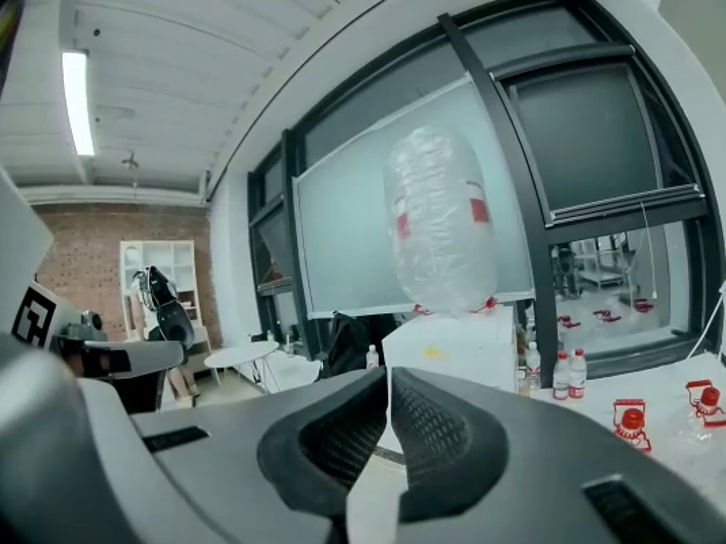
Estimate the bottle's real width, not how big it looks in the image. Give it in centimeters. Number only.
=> 26
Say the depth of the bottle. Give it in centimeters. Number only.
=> 46
